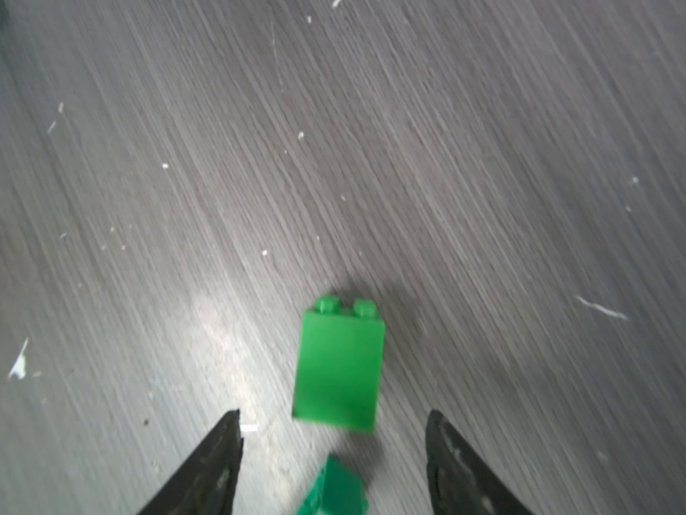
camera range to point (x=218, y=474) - 76 millimetres
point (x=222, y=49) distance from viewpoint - 149 millimetres
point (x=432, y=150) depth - 139 millimetres
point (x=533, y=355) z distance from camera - 131 millimetres
